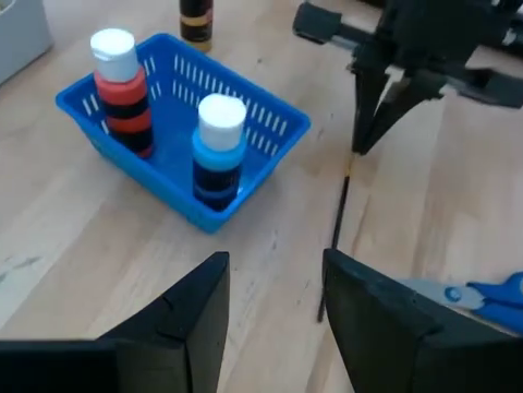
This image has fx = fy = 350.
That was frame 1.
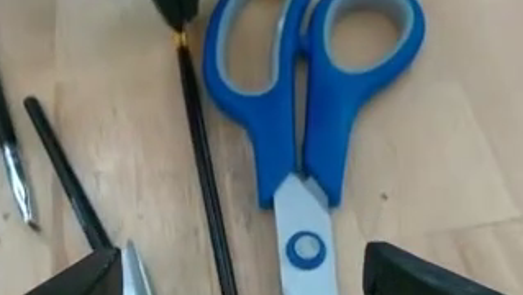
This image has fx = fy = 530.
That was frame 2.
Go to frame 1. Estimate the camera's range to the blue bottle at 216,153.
0.21 m.
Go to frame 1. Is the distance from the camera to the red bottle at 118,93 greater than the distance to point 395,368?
Yes.
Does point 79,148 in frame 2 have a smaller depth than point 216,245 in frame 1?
Yes.
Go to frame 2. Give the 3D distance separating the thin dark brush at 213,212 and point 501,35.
0.12 m.
